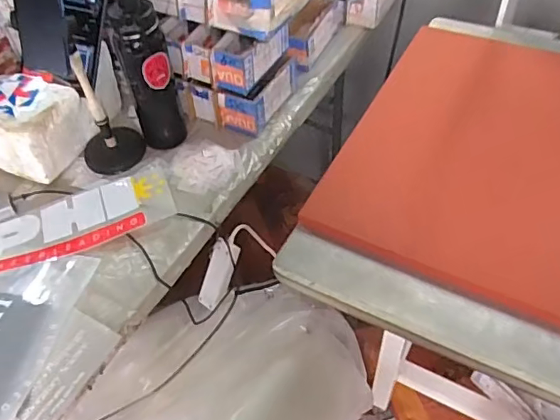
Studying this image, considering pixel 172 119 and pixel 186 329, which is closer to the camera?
pixel 172 119

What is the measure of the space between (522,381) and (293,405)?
2.446ft

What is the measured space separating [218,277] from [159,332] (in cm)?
29.1

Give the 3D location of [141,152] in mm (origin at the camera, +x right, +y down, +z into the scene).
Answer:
(-262, -108, 968)

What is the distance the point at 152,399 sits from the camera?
1.061 metres

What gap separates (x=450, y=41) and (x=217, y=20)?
40.0cm

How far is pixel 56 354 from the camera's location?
687mm

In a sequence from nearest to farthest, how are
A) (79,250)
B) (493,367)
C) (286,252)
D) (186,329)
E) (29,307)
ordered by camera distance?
(493,367)
(286,252)
(29,307)
(79,250)
(186,329)

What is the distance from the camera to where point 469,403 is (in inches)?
46.94

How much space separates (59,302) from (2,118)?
0.345m

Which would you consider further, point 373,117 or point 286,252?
point 373,117

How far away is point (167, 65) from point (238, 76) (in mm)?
124

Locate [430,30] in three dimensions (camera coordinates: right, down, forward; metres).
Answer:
(0.265, -0.317, 0.926)

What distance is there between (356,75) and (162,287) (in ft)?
2.895

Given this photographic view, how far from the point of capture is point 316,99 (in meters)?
1.059

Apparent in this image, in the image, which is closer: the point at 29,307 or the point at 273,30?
the point at 29,307

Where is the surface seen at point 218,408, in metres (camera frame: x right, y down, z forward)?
(-0.133, 0.428, 1.112)

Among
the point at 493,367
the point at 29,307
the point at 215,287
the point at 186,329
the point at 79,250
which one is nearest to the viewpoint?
the point at 493,367

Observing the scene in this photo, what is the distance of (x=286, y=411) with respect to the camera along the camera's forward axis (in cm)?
118.0

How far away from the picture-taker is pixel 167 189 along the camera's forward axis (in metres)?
0.877

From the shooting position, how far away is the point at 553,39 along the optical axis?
3.445 feet

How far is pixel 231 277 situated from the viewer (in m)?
0.925

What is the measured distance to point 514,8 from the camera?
1.098m
